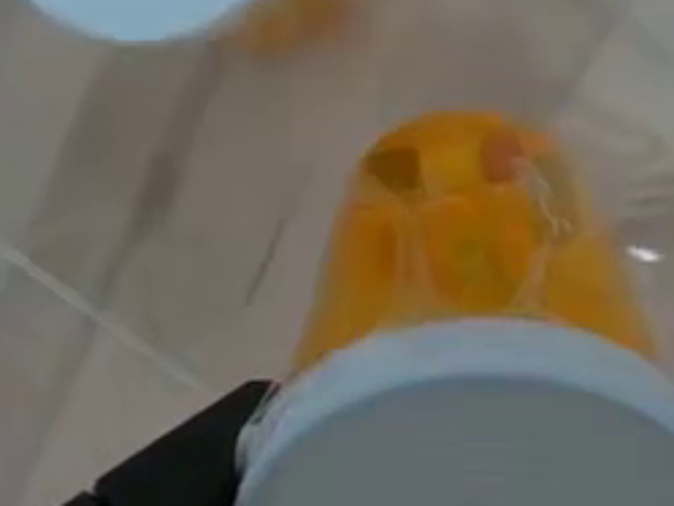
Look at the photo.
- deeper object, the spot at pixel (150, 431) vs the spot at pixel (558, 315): The spot at pixel (150, 431).
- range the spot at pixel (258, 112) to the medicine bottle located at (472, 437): 11.9 centimetres.
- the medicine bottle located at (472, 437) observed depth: 7.1 centimetres.
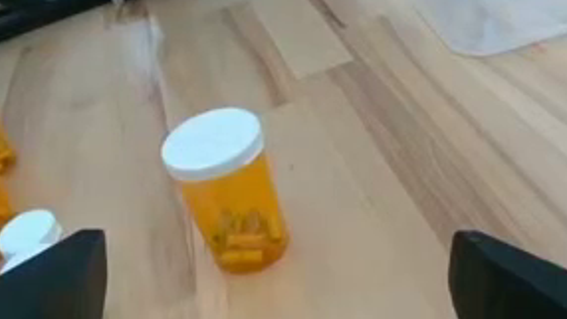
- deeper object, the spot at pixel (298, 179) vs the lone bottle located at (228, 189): The spot at pixel (298, 179).
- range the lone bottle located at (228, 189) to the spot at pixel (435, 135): 12.9 centimetres.
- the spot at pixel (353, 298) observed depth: 27.3 centimetres.
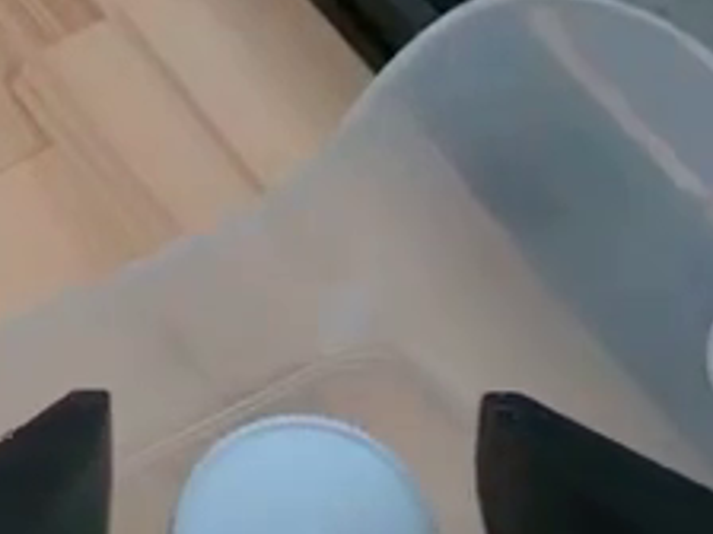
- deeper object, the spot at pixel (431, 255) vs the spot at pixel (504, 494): The spot at pixel (431, 255).
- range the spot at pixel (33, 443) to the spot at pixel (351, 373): 9.6 centimetres.
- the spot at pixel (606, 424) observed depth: 18.5 centimetres.
